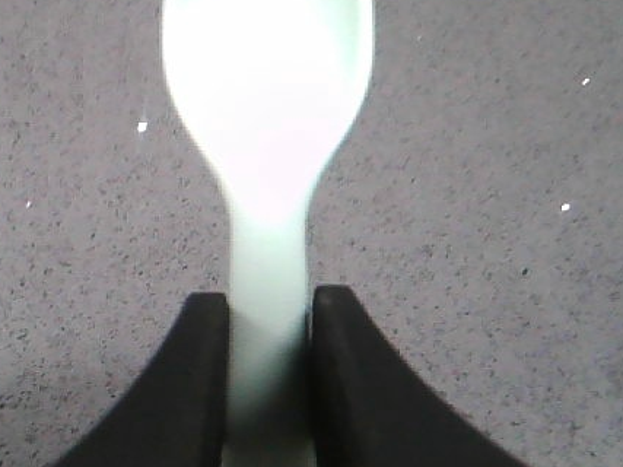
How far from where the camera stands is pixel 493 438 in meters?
0.425

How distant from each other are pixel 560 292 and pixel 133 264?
0.267 m

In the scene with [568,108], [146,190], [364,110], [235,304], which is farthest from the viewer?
[568,108]

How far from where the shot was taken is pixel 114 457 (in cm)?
7.4

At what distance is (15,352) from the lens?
375 mm

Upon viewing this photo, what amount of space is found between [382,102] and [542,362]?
0.197m

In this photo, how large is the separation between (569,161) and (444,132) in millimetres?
93

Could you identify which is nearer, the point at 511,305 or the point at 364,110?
the point at 511,305

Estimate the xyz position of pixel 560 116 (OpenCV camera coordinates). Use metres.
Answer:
(0.185, -0.088, 0.548)

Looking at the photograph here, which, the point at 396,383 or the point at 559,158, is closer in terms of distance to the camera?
the point at 396,383

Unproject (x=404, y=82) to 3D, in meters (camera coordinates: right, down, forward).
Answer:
(0.068, -0.110, 0.526)

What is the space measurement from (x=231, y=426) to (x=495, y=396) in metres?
0.345

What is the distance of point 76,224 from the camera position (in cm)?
41.3

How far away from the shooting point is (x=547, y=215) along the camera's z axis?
50.3cm

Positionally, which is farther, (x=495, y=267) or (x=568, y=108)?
(x=568, y=108)

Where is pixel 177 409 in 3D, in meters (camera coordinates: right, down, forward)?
(-0.015, 0.020, 0.083)

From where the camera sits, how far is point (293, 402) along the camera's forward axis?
119mm

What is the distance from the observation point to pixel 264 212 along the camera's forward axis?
120 mm

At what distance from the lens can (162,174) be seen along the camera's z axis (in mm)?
441

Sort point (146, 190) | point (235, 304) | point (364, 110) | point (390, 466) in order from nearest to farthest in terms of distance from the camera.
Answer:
point (390, 466), point (235, 304), point (146, 190), point (364, 110)

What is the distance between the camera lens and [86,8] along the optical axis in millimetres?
483

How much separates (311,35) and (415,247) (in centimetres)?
32.8

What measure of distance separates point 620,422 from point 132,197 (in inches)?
12.34
